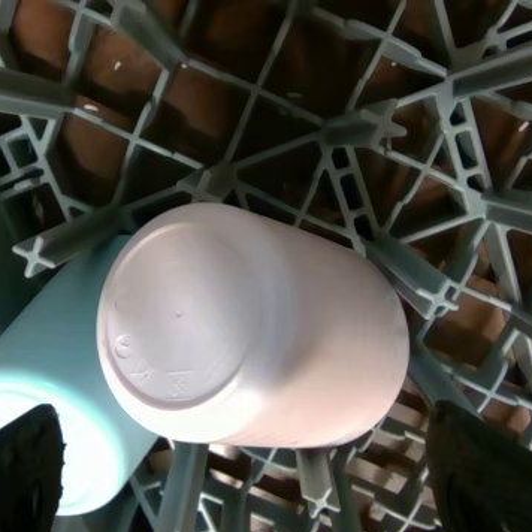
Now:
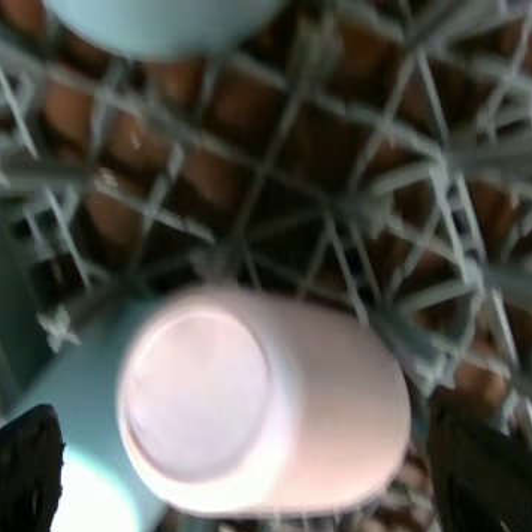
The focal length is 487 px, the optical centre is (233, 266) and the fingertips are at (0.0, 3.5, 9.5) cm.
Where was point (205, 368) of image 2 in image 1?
[188, 288]
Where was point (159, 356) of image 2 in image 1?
[138, 273]
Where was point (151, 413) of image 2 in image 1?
[131, 335]
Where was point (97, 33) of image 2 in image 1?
out of view
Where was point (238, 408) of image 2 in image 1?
[224, 330]
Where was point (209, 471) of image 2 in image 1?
[195, 398]
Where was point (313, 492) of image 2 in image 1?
[307, 426]
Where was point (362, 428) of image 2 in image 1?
[359, 360]
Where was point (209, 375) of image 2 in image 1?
[193, 295]
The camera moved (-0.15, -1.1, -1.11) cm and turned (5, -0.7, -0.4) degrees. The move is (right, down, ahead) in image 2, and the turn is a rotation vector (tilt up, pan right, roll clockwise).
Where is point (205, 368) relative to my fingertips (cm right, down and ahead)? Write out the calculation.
Match in image 1: (188, 288)
Lens distortion: small
Without the rotation = (188, 288) rotated by (-5, 0.7, 0.4) degrees = (193, 331)
Shift in y = 331 - 368 = -37 px
Pixels from centre = 331 - 266 = 65 px
Depth = (focal length * move down - pixels from centre * move ahead) / shift = (487 * (-1.1) - 65 * (-1.11)) / (-37) = (-535.7 - (-72.15)) / (-37) = -463.55 / (-37) = 12.5 cm
Right of the camera = (x - centre x) * depth / focal length = (205 - 233) * 12.5 / 487 = -0.7 cm
Down from the camera = (y - centre y) * depth / focal length = (368 - 266) * 12.5 / 487 = 2.6 cm
Offset = (right, down, depth) - fingertips = (-0.7, 2.6, 12.5) - (0.0, 3.5, 9.5) = (-0.7, -0.9, 3.0) cm
Would the fingertips close on that exact spot? no
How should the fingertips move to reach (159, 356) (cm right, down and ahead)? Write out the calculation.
Match in image 1: (138, 273)
Lens distortion: small
Without the rotation = (138, 273) rotated by (-5, 0.7, 0.4) degrees = (144, 315)
Shift in y = 315 - 356 = -41 px
Pixels from centre = 315 - 266 = 49 px
Depth = (focal length * move down - pixels from centre * move ahead) / shift = (487 * (-1.1) - 49 * (-1.11)) / (-41) = (-535.7 - (-54.39)) / (-41) = -481.31 / (-41) = 11.7 cm
Right of the camera = (x - centre x) * depth / focal length = (159 - 233) * 11.7 / 487 = -1.8 cm
Down from the camera = (y - centre y) * depth / focal length = (356 - 266) * 11.7 / 487 = 2.2 cm
Offset = (right, down, depth) - fingertips = (-1.8, 2.2, 11.7) - (0.0, 3.5, 9.5) = (-1.8, -1.3, 2.2) cm
Would the fingertips close on that exact spot? no
